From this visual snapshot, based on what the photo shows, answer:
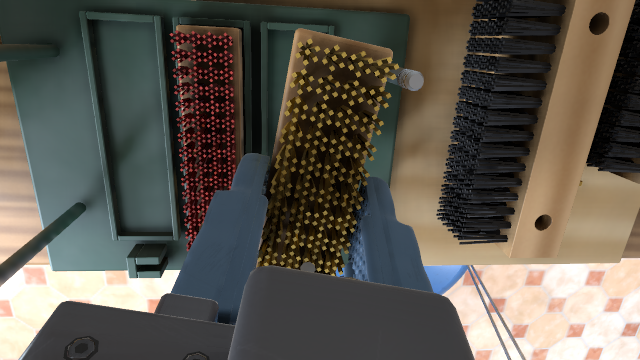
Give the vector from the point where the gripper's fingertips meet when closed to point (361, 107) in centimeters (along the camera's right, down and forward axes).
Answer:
(1.9, -3.3, -1.6)

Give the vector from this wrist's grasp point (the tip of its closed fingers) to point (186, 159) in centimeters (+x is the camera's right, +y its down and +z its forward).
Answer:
(-7.8, -1.8, 7.8)

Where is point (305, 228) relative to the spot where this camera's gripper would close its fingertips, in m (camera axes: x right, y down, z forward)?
(-0.002, 0.014, 0.000)

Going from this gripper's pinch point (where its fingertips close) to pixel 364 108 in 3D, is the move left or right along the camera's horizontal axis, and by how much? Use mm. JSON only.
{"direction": "right", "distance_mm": 20}

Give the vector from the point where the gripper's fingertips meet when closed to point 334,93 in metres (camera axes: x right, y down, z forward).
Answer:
(0.008, -0.033, -0.037)

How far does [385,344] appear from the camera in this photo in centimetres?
4.8

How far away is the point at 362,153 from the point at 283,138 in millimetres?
29

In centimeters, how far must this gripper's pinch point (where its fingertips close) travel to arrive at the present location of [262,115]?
11.1

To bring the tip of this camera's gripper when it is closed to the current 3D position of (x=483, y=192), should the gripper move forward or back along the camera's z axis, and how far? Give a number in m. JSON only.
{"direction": "forward", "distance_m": 0.055}

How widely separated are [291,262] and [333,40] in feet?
0.268

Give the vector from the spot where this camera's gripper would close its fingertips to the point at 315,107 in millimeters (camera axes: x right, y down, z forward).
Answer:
(2, -29, -36)

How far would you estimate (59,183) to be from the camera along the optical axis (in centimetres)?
26.1

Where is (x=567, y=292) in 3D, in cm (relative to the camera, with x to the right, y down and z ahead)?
(96.2, 43.7, 149.5)

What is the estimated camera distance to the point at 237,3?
0.236 m

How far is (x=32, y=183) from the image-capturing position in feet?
0.856

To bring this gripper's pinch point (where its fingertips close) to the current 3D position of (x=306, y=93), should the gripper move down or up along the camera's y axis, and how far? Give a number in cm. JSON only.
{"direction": "up", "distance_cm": 3.7}

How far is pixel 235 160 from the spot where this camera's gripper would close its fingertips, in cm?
9.8

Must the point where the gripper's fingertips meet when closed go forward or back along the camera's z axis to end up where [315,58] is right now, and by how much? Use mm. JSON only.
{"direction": "back", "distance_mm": 41}

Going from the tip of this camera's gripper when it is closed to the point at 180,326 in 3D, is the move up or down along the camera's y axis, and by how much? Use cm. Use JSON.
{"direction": "down", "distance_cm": 2.0}

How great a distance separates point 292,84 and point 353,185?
46 millimetres
